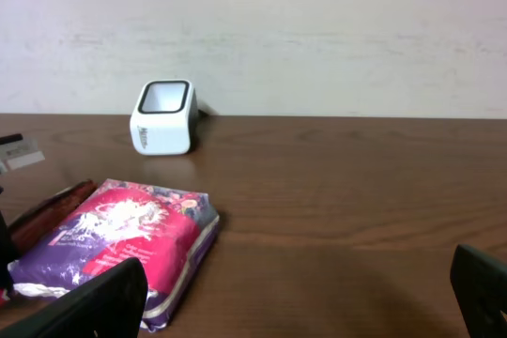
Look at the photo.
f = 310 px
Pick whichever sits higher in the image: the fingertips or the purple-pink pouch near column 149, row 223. the purple-pink pouch near column 149, row 223
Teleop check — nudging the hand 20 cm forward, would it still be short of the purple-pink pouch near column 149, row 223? no
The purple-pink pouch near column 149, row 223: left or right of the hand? left
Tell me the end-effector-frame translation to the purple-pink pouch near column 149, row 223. left 12.2 cm, down 8.1 cm, forward 14.5 cm
